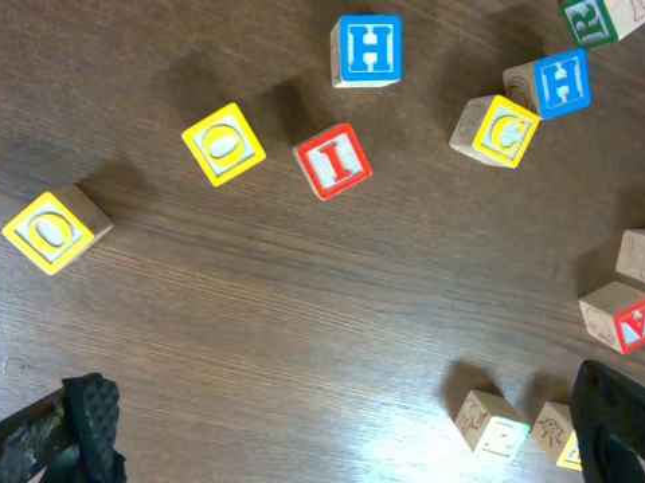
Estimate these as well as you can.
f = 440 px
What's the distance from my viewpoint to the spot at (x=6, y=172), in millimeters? 230
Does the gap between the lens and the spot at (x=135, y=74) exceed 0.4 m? No.
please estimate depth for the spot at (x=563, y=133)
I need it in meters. 0.267
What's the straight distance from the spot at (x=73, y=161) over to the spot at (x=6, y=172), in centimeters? 3.4
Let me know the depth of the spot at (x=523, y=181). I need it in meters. 0.270
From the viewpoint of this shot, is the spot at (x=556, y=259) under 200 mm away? No.
